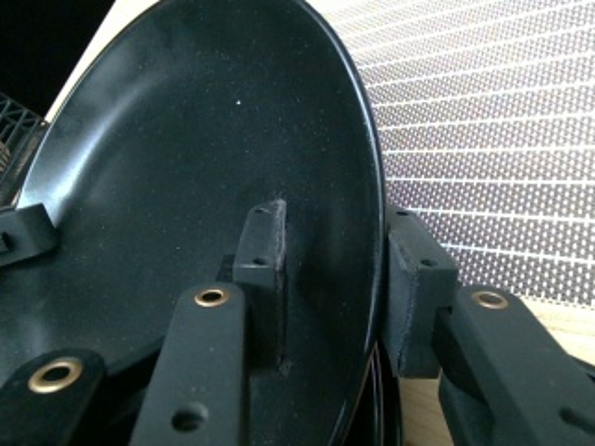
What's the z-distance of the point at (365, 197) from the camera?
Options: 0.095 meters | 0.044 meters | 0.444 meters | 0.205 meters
0.095 meters
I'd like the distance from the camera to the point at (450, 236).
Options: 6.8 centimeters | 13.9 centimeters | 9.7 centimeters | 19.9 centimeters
13.9 centimeters
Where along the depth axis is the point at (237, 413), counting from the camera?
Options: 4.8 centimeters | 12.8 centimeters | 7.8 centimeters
4.8 centimeters
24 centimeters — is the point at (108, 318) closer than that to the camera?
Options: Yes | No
Yes
